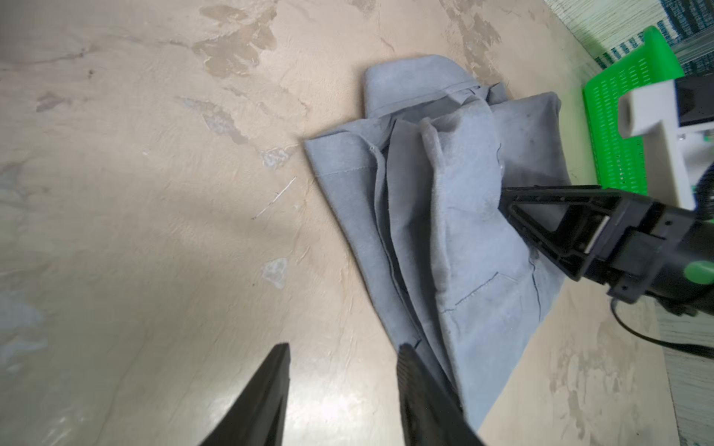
> depth of pixel [601, 87]
Give it in centimeters. Answer in JSON.
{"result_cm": 45.0}
> Need the farther of pixel [323, 263] and pixel [254, 387] from the camera. Answer in JSON.
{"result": "pixel [323, 263]"}
> Give the 3D distance separating pixel [254, 387] and pixel [311, 27]. Give it in centimeters. Answer in JSON.
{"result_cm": 22.7}
> Pixel [311, 27] and pixel [531, 127]: which of them is farther from the lens? Answer in JSON.
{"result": "pixel [531, 127]"}
> Where along the depth axis is pixel [586, 379], counting from the camera in centimeters? Answer in JSON.
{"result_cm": 30.9}
> Please report the distance between the lens and pixel [275, 387]. Give it in centimeters. Answer in JSON.
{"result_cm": 7.6}
> Distance between pixel [601, 87] and pixel [323, 263] please
Give it in centimeters. Answer in JSON.
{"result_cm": 61.0}
